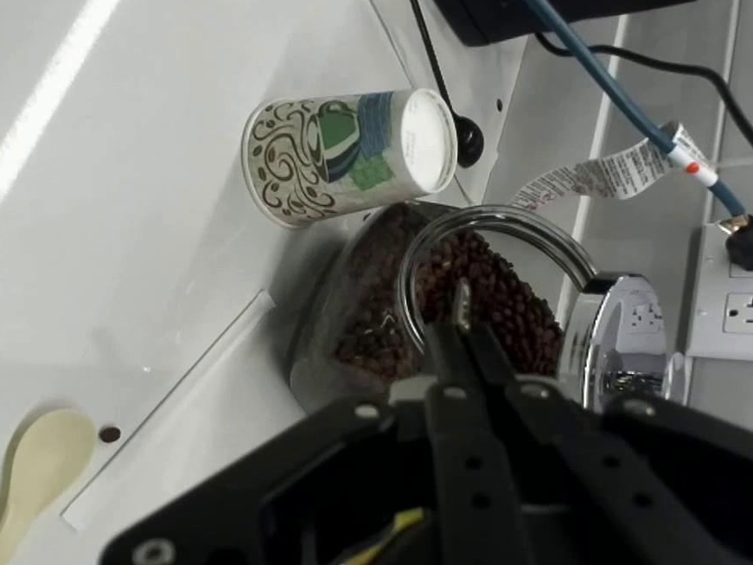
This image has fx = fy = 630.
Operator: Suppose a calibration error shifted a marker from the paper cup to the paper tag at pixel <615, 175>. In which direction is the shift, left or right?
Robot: Right
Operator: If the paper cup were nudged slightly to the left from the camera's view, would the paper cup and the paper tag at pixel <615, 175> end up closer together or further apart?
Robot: Further apart
